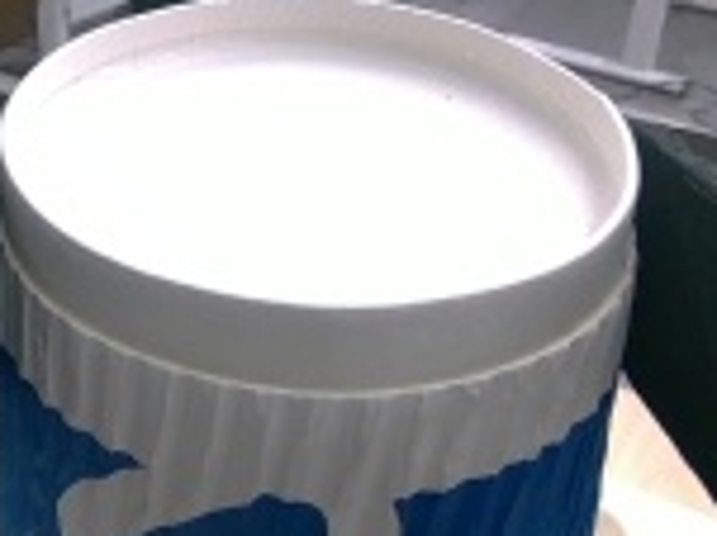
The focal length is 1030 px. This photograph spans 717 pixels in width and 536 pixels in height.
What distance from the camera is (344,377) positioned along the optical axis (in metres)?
0.069

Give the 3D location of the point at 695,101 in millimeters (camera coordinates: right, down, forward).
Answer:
(849, -431, 2750)

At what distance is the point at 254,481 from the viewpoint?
0.071 m

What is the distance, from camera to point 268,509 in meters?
0.072

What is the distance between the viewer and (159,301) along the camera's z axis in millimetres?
68

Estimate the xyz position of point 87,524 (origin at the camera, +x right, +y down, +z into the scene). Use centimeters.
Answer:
(-2.0, 1.9, 7.7)

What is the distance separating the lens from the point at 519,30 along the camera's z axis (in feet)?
10.126

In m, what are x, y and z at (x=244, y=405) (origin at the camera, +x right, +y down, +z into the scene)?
(-0.008, 0.009, 0.069)

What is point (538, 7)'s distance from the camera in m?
3.259

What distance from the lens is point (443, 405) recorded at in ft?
0.233

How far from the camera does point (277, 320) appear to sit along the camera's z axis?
67mm

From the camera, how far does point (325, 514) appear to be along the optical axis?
0.238 feet
